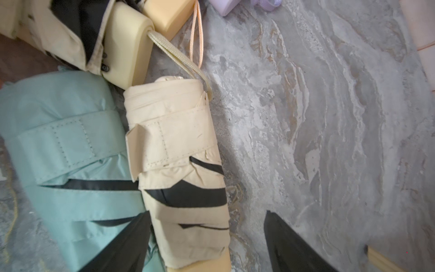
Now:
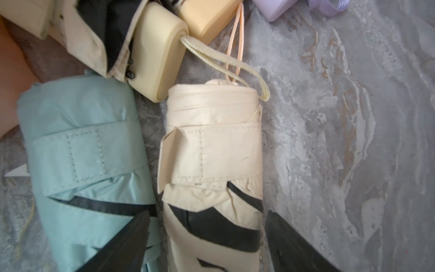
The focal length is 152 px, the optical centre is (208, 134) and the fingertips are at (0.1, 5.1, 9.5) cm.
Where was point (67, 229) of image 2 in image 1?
[65, 210]
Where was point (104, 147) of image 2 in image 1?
[90, 134]
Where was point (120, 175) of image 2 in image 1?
[108, 157]
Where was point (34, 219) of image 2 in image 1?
[19, 220]
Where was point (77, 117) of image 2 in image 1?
[59, 110]
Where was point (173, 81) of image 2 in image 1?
[145, 72]
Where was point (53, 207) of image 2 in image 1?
[47, 193]
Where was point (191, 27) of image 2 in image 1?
[156, 23]
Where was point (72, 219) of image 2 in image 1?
[69, 200]
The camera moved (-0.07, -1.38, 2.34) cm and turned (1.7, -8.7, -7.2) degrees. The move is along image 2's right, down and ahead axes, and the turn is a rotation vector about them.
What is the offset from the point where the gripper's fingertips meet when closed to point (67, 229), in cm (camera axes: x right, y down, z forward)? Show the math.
Match in image 1: (65, 210)
Lens distortion: small
With the camera's turn undone = (65, 210) rotated by (-1.7, 8.7, 7.2) degrees = (95, 191)
Shift in y = 191 − 229 = -38 px
Pixels from centre = 191 − 134 = 57 px
Depth = (focal length × move down − pixels from centre × move ahead) ÷ shift = (152 × (-1.38) − 57 × 2.34) ÷ (-38) = (-209.76 − 133.38) ÷ (-38) = -343.14 ÷ (-38) = 9.0 cm
Right of the camera ≈ -8.4 cm
Down from the camera ≈ 5.3 cm
Offset = (right, down, depth) − fingertips = (-8.4, 5.3, 9.0) − (0.1, 5.1, 9.5) = (-8.5, 0.2, -0.5) cm
Between the fingers? no
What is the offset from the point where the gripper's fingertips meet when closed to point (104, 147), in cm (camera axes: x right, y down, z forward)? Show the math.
Match in image 1: (90, 134)
Lens distortion: small
With the camera's turn undone = (90, 134) rotated by (-1.7, 8.7, 7.2) degrees = (124, 126)
Shift in y = 126 − 147 = -21 px
Pixels from centre = 126 − 134 = -8 px
Depth = (focal length × move down − pixels from centre × move ahead) ÷ shift = (152 × (-1.38) − (-8) × 2.34) ÷ (-21) = (-209.76 − (-18.72)) ÷ (-21) = -191.04 ÷ (-21) = 9.1 cm
Right of the camera = (x − centre x) × depth ÷ focal length = (104 − 208) × 9.1 ÷ 152 = -6.2 cm
Down from the camera = (y − centre y) × depth ÷ focal length = (147 − 134) × 9.1 ÷ 152 = 0.8 cm
Offset = (right, down, depth) − fingertips = (-6.2, 0.8, 9.1) − (0.1, 5.1, 9.5) = (-6.3, -4.3, -0.4) cm
Between the fingers? no
